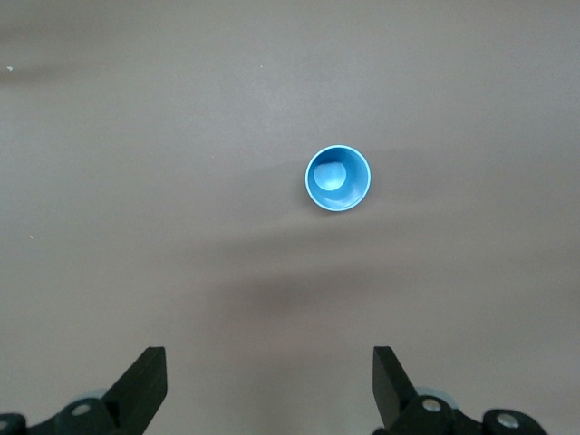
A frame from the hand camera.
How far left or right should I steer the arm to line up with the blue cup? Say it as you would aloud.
eight centimetres to the right
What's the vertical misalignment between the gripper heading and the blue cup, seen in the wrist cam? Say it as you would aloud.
ten centimetres up
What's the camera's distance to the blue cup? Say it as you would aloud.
fifty-two centimetres
